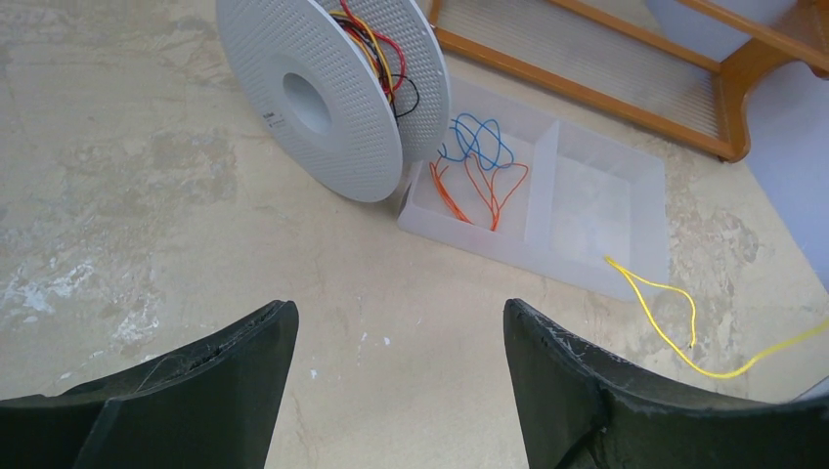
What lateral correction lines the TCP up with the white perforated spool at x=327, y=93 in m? left: 0.061 m
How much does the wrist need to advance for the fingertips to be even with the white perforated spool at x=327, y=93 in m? approx. 0.207 m
